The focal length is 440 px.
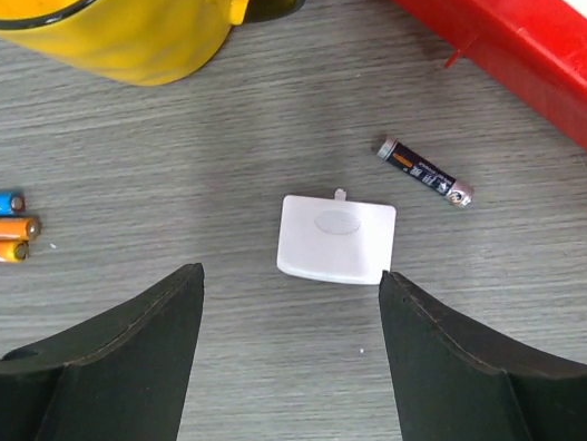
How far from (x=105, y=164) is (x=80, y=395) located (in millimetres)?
155

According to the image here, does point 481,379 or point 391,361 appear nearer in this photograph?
point 481,379

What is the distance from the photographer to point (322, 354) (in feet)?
0.645

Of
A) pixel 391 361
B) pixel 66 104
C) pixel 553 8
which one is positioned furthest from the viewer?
pixel 66 104

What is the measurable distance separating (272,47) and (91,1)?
9.5cm

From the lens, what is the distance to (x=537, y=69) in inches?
4.45

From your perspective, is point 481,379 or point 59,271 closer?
point 481,379

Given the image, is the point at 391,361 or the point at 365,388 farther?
the point at 365,388

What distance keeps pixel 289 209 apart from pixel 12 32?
0.112 m

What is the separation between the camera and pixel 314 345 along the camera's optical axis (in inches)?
7.75

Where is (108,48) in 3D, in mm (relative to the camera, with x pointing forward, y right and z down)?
(134, -57, -53)

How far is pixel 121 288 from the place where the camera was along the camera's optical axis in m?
0.205

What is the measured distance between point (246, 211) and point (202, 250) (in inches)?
1.08

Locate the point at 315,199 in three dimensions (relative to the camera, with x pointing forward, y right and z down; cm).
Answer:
(18.8, 1.0, -0.9)

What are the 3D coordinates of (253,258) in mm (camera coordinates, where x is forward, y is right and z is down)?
(197, -18, 17)

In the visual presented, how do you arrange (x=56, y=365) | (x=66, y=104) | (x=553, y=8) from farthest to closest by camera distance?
(x=66, y=104), (x=553, y=8), (x=56, y=365)

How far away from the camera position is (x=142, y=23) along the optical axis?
129 mm

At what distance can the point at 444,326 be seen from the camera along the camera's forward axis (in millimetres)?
93

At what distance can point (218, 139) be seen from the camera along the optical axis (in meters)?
0.196

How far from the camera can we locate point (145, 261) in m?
0.203

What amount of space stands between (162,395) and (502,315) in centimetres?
14.7

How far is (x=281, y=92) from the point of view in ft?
0.628

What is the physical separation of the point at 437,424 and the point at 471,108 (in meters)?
0.137
